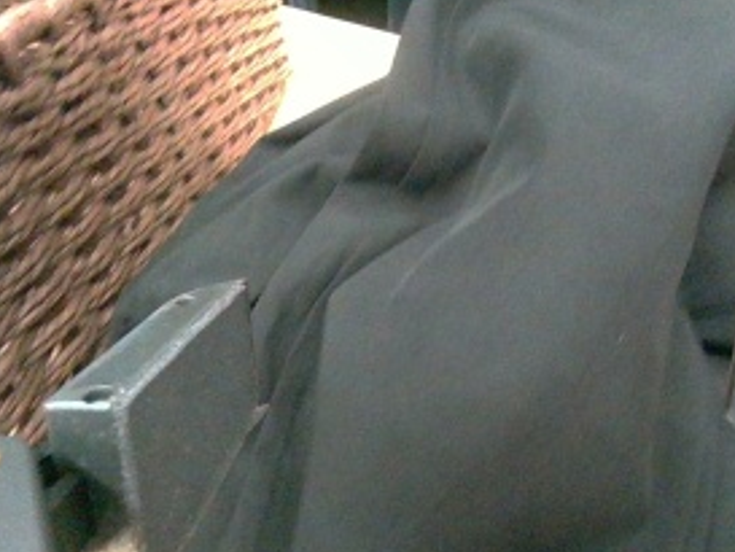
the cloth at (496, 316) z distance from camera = 5 inches
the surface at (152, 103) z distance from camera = 10 inches
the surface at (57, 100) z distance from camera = 8 inches
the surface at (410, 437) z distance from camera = 5 inches
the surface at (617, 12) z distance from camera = 6 inches
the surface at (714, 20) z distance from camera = 6 inches
